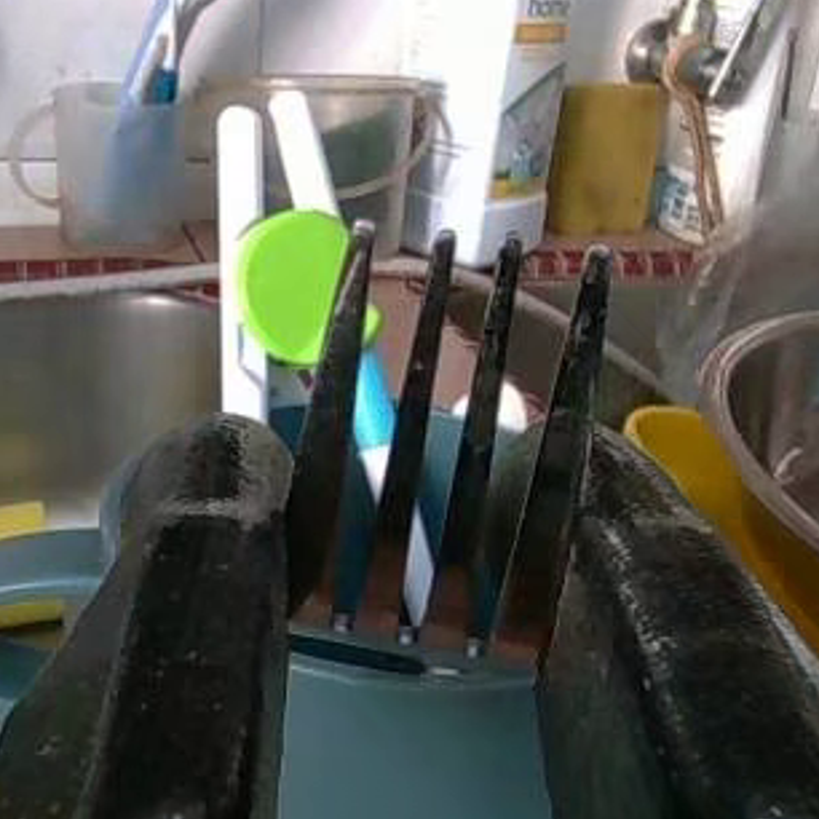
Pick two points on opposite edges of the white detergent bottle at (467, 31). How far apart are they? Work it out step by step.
True size ≈ 8.3 cm
Endpoints: (411, 22), (566, 49)
Size in the image = √((566 − 411)² + (49 − 22)²) = 157 px
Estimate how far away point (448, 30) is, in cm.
54.7
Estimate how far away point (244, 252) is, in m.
0.186
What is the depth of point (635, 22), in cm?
65.8
